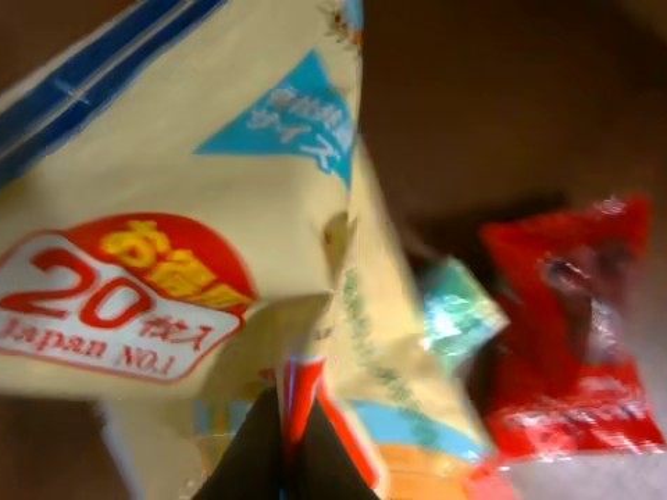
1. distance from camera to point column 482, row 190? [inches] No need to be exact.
13 inches
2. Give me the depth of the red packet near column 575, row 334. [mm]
293 millimeters
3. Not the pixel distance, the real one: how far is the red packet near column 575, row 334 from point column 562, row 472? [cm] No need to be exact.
9 centimeters
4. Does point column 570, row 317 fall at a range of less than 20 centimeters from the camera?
no
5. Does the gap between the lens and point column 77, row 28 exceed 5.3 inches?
yes
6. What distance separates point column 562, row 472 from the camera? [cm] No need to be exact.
31 centimeters
